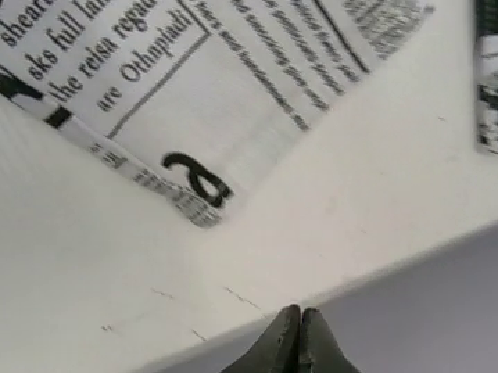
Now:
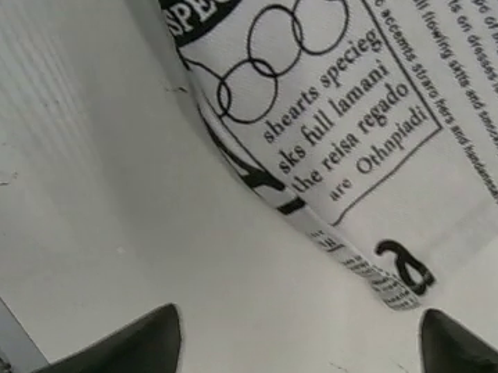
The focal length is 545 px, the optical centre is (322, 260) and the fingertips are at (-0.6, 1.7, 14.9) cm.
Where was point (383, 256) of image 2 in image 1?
[173, 169]
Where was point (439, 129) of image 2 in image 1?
[206, 35]
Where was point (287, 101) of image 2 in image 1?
[20, 0]
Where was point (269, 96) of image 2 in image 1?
out of view
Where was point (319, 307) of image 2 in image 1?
[121, 227]
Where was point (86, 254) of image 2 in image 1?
out of view
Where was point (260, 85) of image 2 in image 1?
out of view
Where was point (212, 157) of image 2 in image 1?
out of view
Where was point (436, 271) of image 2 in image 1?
[232, 183]
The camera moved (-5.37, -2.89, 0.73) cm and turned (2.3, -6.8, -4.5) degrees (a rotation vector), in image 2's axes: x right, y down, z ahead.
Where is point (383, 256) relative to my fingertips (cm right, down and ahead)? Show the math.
In image 1: (173, 169)
Lens distortion: small
Corrected for the turn = (173, 169) rotated by (-2.3, 6.8, 4.5) degrees = (248, 185)
Shift in x = 248 − 383 = -135 px
Pixels from centre = 248 − 322 = -74 px
Depth = (focal length × move right − pixels from centre × move ahead) ÷ shift = (545 × (-5.37) − (-74) × 0.73) ÷ (-135) = (-2926.65 − (-54.02)) ÷ (-135) = -2872.63 ÷ (-135) = 21.3 cm
Right of the camera = (x − centre x) × depth ÷ focal length = (383 − 322) × 21.3 ÷ 545 = 2.4 cm
Down from the camera = (y − centre y) × depth ÷ focal length = (256 − 260) × 21.3 ÷ 545 = -0.2 cm
Offset = (right, down, depth) − fingertips = (2.4, -0.2, 21.3) − (-0.6, 1.7, 14.9) = (3.0, -1.9, 6.4) cm
Between the fingers? no
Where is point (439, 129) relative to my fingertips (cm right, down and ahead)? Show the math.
In image 1: (206, 35)
Lens distortion: small
Corrected for the turn = (206, 35) rotated by (-2.3, 6.8, 4.5) degrees = (290, 58)
Shift in x = 290 − 439 = -149 px
Pixels from centre = 290 − 322 = -32 px
Depth = (focal length × move right − pixels from centre × move ahead) ÷ shift = (545 × (-5.37) − (-32) × 0.73) ÷ (-149) = (-2926.65 − (-23.36)) ÷ (-149) = -2903.29 ÷ (-149) = 19.5 cm
Right of the camera = (x − centre x) × depth ÷ focal length = (439 − 322) × 19.5 ÷ 545 = 4.2 cm
Down from the camera = (y − centre y) × depth ÷ focal length = (129 − 260) × 19.5 ÷ 545 = -4.7 cm
Offset = (right, down, depth) − fingertips = (4.2, -4.7, 19.5) − (-0.6, 1.7, 14.9) = (4.8, -6.4, 4.6) cm
Between the fingers? no
